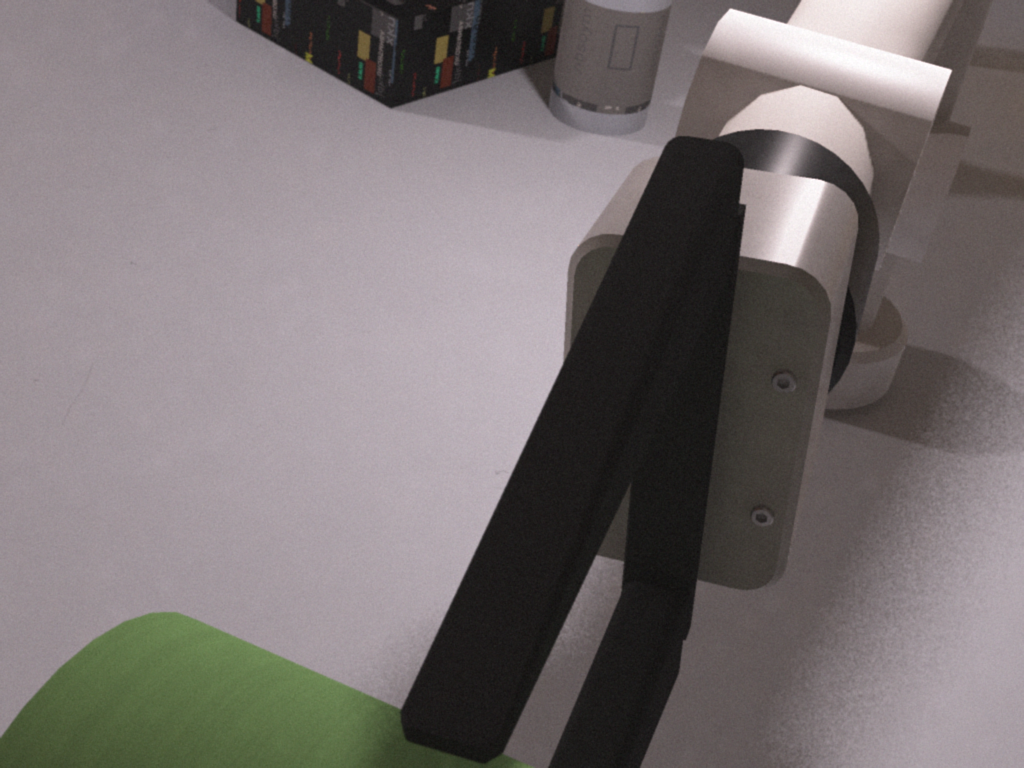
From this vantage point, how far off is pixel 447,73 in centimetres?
That's 84.4 cm.
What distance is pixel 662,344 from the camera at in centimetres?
That's 19.1 cm.
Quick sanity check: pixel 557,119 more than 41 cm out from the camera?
yes
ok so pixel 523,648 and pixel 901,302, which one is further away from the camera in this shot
Probably pixel 901,302.
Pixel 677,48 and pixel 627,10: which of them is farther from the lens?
Pixel 677,48 sits farther back.
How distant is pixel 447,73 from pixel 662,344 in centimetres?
About 68.6 cm.
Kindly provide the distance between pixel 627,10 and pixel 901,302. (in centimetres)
I'd say 24.4 cm.
